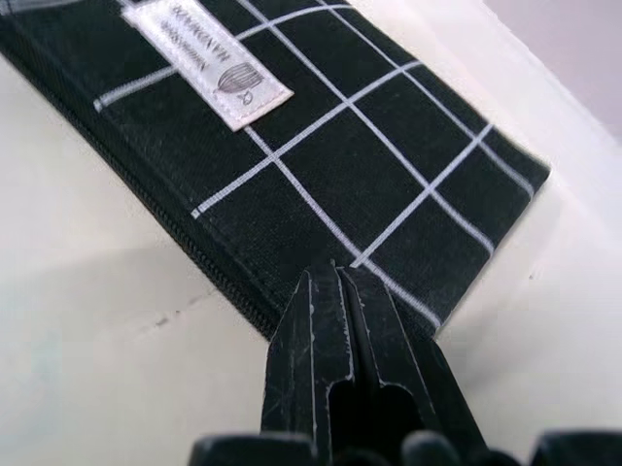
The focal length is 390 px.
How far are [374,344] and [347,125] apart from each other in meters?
0.086

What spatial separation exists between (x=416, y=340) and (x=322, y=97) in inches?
3.60

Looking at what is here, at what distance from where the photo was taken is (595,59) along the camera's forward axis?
0.736ft

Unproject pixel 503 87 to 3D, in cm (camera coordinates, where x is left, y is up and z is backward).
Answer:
(-9.9, 7.3, -19.1)

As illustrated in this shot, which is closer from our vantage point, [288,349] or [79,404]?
[288,349]

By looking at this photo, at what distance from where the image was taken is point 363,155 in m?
0.127

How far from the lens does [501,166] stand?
148 mm

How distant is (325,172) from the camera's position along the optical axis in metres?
0.119

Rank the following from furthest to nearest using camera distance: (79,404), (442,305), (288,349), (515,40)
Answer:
(515,40)
(442,305)
(79,404)
(288,349)

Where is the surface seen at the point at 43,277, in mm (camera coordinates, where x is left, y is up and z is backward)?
(68, -11, -99)

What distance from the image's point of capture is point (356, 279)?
0.300ft

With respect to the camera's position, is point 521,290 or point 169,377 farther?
point 521,290

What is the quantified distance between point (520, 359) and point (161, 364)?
0.110 m

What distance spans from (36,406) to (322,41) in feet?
0.461

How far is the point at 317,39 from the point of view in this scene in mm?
141

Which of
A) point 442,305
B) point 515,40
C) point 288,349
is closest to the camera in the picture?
point 288,349

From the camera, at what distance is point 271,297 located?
9.7cm

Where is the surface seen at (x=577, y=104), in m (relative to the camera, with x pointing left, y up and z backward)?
(-0.144, 0.069, -0.202)

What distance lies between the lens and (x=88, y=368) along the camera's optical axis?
9.2cm

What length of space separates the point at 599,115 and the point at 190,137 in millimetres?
214

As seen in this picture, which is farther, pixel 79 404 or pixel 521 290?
pixel 521 290

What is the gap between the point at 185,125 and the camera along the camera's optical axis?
4.36 inches
